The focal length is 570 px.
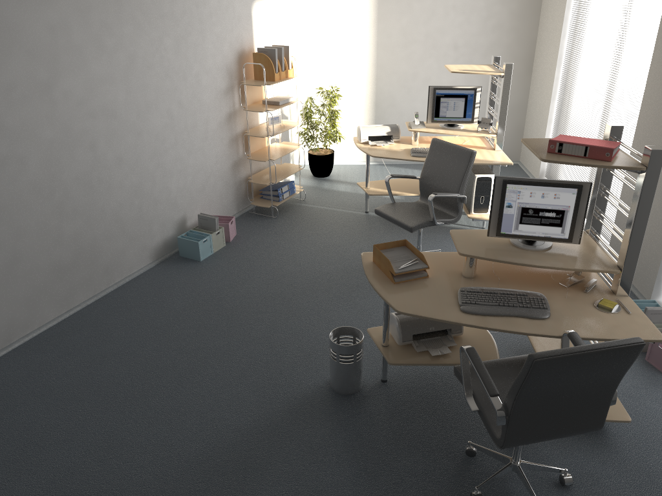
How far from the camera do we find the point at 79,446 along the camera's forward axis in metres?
3.19

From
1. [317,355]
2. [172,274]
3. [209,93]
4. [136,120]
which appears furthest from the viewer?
[209,93]

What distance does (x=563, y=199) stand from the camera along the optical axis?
3.20 m

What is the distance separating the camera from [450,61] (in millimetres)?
7115

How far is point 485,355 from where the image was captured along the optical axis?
3.44 metres

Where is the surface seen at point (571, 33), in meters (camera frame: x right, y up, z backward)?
(2.60, 2.32, -6.20)

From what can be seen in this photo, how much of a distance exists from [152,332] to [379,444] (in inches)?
75.3

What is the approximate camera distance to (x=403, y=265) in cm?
335

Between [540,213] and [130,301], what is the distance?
124 inches

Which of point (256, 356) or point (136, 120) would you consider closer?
point (256, 356)

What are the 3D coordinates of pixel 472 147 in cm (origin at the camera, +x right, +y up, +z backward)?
(143, 101, -578)

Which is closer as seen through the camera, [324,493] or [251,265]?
[324,493]

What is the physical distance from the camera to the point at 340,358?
368cm

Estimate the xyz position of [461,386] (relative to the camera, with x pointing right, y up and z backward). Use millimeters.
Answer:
(821, -874, -3613)

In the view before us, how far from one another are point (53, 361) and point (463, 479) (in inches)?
108

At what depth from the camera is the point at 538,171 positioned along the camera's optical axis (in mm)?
6943

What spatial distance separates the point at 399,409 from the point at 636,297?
2378 millimetres

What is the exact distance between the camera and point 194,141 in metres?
5.31

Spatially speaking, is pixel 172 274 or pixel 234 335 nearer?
pixel 234 335

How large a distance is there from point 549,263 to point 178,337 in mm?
2554

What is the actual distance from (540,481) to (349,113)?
542 centimetres

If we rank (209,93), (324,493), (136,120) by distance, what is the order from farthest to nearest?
(209,93)
(136,120)
(324,493)

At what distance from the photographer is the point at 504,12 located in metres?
6.86
